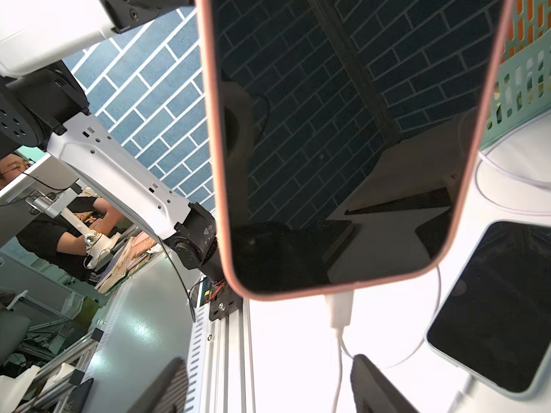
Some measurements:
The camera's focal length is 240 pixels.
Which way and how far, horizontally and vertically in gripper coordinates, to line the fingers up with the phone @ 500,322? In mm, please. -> right: 199 mm, down: 72 mm
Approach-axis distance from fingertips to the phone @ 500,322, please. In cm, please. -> roughly 8.6 cm
